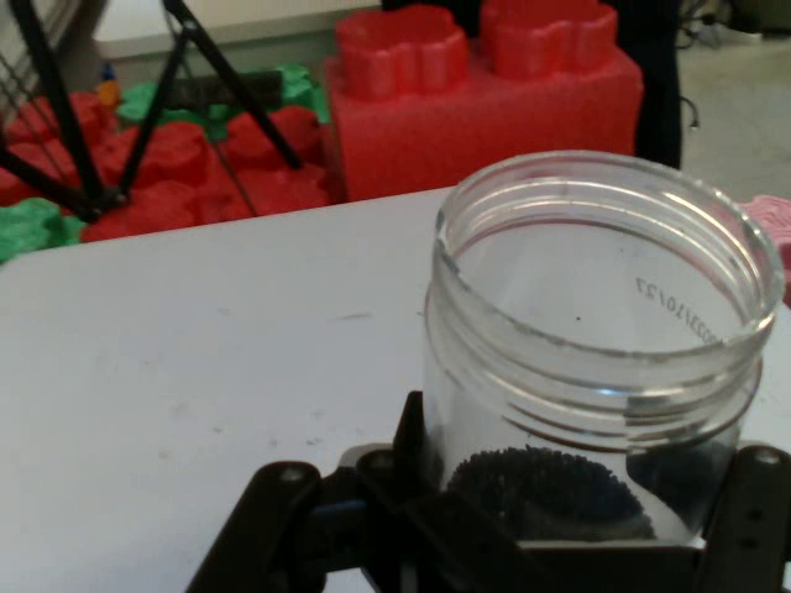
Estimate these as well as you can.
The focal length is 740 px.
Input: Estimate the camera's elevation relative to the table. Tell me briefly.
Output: It's 358 millimetres up.
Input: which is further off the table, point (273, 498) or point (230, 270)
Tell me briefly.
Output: Point (273, 498) is higher.
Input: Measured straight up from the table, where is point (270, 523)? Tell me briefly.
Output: It's 256 millimetres up.
